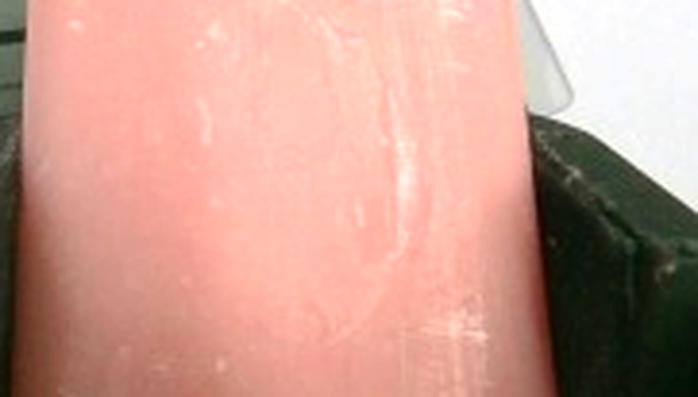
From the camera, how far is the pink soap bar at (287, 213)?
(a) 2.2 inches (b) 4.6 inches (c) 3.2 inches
c

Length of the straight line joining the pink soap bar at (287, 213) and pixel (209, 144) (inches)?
0.4 inches

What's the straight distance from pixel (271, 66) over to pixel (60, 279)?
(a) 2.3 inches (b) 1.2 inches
b

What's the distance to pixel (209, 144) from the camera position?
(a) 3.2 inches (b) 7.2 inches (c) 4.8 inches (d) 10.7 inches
a

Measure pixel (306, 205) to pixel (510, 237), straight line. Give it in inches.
0.8 inches

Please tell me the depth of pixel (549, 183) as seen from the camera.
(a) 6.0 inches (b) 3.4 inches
b

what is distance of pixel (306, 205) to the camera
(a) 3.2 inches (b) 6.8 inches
a

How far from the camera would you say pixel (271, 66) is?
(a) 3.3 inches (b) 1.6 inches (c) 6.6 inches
a

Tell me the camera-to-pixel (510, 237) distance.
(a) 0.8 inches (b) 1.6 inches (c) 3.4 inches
c

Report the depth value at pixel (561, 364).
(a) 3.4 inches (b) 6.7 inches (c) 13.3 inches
a

